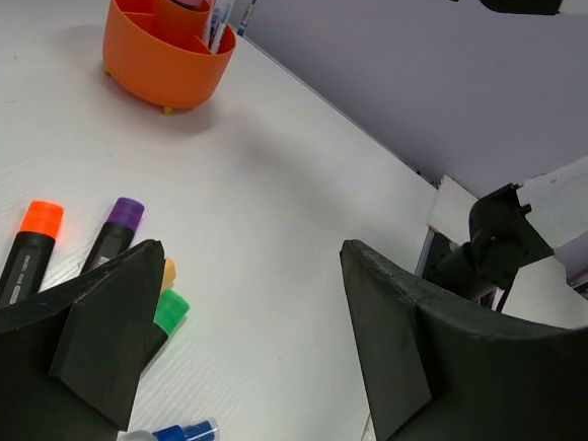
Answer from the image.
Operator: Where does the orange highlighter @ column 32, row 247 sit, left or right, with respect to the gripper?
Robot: left
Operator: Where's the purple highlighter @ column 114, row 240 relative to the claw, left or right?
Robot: left
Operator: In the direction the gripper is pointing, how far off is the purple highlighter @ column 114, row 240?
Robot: ~10.1 cm
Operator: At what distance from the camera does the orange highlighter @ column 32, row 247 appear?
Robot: ~29.2 cm
